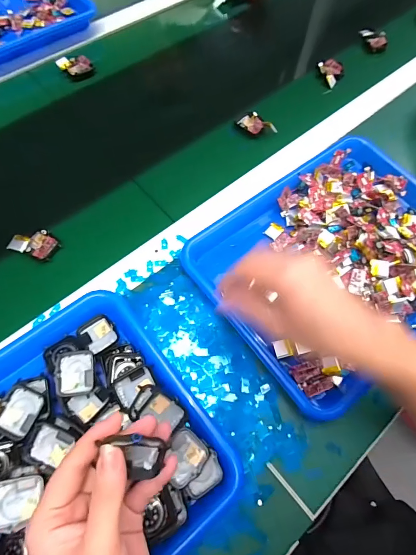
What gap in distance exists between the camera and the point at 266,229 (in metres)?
0.43

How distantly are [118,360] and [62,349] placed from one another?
6.2 centimetres

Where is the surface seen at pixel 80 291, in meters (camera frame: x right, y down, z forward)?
(-0.151, 0.017, 0.386)

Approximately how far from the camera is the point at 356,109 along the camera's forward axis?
1.754ft

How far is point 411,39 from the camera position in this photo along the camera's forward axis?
61.8cm

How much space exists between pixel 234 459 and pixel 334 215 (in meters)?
0.29

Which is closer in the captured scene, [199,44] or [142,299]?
[142,299]

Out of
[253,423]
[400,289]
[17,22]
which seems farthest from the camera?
[17,22]

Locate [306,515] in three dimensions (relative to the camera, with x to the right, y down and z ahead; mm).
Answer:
(94, 226, 310)

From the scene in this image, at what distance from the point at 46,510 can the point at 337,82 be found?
678 millimetres

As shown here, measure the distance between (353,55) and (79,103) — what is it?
0.67m

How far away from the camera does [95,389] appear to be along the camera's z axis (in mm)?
329

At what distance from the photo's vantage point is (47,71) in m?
0.54

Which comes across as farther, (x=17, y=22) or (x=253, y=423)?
(x=17, y=22)

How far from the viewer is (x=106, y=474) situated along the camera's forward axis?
0.671 ft

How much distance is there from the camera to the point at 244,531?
303mm

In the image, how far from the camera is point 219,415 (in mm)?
337

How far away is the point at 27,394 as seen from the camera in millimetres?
315

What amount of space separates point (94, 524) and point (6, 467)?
153mm

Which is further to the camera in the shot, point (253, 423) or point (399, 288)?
point (399, 288)

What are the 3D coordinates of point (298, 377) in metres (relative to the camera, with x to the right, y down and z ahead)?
(0.098, 0.108, 0.352)

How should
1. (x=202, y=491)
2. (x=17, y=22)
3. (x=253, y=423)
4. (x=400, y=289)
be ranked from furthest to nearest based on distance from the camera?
(x=17, y=22), (x=400, y=289), (x=253, y=423), (x=202, y=491)

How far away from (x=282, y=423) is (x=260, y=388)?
1.60 inches
